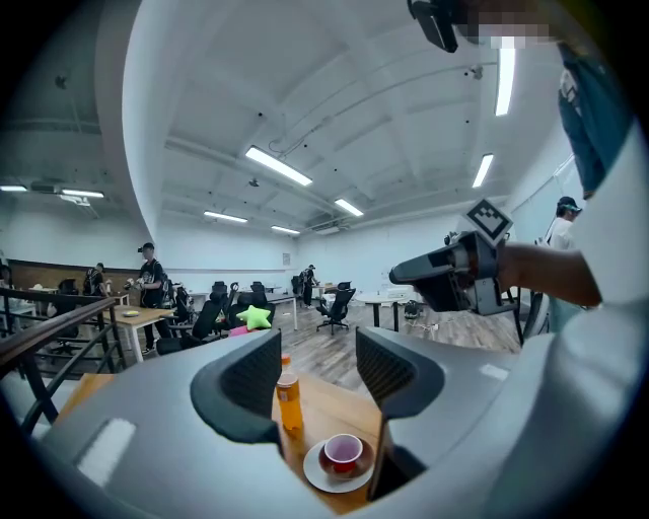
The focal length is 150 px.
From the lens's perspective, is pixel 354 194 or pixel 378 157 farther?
pixel 354 194

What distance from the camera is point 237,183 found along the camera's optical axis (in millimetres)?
3426

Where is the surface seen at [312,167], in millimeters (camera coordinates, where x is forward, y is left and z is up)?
(3311, 188, 2104)

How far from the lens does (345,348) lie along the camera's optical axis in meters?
2.238

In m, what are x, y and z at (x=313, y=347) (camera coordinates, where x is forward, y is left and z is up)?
(2.338, 0.117, -1.539)

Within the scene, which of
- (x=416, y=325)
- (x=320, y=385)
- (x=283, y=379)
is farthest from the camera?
(x=416, y=325)

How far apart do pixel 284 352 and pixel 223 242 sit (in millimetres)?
4489

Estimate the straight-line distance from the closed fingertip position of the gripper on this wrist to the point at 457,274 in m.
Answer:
0.188

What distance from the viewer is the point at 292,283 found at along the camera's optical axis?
658.7cm

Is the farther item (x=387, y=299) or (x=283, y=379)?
(x=387, y=299)

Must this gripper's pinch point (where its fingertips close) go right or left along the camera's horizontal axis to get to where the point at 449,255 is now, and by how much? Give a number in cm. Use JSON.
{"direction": "right", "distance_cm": 16.2}

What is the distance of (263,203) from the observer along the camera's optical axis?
179.26 inches

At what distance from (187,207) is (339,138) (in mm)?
4647

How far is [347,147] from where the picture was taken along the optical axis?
109.65 inches

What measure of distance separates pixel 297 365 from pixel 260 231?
538.4 cm

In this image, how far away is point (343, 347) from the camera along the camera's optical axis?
2276 mm

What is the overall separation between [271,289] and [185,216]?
159.84 inches

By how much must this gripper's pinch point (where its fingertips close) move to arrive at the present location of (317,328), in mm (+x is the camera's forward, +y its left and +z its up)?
(3004, 71, -1532)

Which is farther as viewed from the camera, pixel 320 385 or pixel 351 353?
pixel 351 353

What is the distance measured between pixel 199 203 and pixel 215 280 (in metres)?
2.644

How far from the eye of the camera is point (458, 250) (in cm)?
15.9

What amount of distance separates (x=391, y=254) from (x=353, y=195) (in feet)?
7.689

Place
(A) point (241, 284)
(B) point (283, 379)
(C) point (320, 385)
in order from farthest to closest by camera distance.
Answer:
1. (A) point (241, 284)
2. (C) point (320, 385)
3. (B) point (283, 379)

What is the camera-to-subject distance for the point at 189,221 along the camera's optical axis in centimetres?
401.8

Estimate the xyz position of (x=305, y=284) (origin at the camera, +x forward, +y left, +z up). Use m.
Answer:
(4.693, 0.472, -0.885)

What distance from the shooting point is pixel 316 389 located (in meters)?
0.482

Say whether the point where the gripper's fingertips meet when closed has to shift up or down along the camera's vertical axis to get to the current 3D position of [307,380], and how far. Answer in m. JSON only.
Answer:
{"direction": "down", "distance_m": 0.480}
